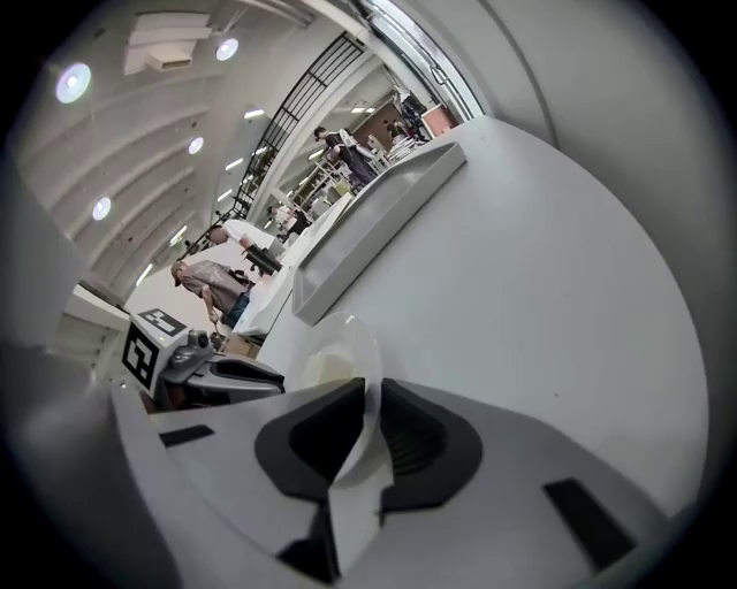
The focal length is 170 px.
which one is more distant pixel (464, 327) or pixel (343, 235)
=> pixel (343, 235)
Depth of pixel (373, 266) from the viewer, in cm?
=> 21.6 cm
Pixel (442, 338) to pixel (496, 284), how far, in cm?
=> 4.9 cm
